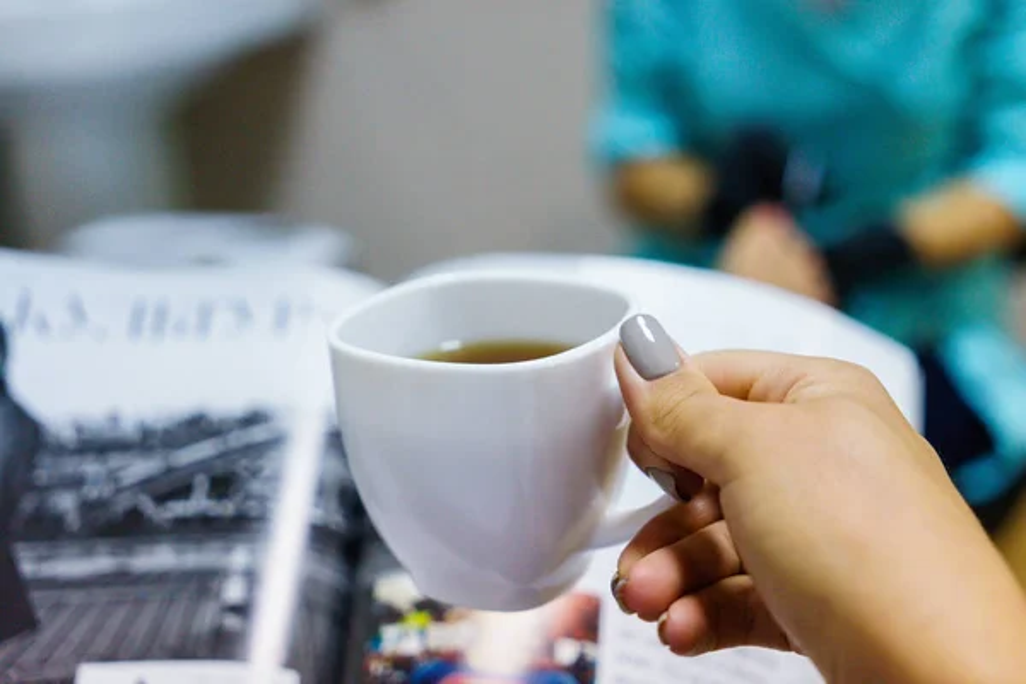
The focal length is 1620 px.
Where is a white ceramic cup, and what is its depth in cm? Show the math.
Pixel: (488, 435)
Edge pixels: (443, 277), (536, 606)
Size in pixels = √((536 - 443)² + (606 - 277)²) = 342 px
Real size ≈ 8.3 cm
Depth = focal length · real size / size in pixels = 1620 · 8.3 / 342 = 39.3 cm
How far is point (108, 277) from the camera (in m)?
0.550
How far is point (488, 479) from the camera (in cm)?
38.3
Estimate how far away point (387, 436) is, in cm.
38.5
